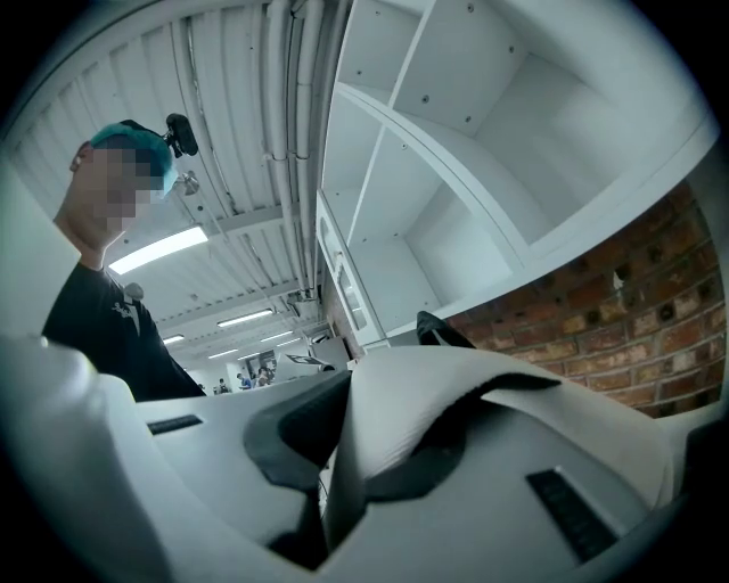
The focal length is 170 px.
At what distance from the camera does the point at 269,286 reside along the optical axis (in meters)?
3.171

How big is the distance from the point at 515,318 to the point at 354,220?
529 mm

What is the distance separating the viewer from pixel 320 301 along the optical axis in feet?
12.114

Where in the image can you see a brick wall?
[638,296]

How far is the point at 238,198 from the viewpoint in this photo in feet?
4.572

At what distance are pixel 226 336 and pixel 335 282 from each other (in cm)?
426.1

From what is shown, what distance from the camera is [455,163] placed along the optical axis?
0.161 m

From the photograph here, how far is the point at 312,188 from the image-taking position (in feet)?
4.306

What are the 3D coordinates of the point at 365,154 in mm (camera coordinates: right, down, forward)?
(8, -512, 568)

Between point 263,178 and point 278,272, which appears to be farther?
point 278,272

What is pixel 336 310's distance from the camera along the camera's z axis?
107.37 inches

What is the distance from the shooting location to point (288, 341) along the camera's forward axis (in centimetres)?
395.4

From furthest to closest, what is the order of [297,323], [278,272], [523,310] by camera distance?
[297,323], [278,272], [523,310]

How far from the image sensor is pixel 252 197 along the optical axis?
146.3cm

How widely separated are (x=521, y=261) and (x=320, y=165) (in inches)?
54.83

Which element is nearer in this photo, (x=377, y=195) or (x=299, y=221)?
(x=377, y=195)

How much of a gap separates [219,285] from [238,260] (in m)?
0.780

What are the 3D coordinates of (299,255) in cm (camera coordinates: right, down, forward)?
(-80.3, -39.5, 207.3)
